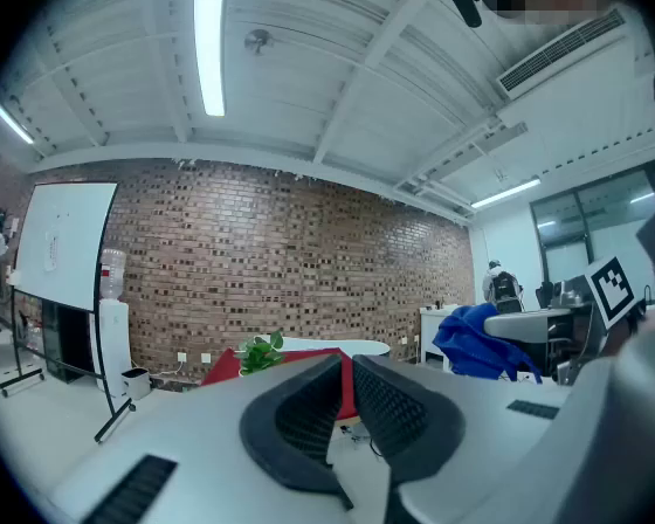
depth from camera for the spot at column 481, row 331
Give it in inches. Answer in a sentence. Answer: The depth at the spot at column 481, row 331 is 6.6in.
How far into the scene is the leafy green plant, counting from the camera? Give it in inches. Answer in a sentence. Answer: Relative to the camera, the leafy green plant sits at a depth of 21.7in.
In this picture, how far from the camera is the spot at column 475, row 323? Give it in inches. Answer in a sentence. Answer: The spot at column 475, row 323 appears at a camera distance of 7.1in.
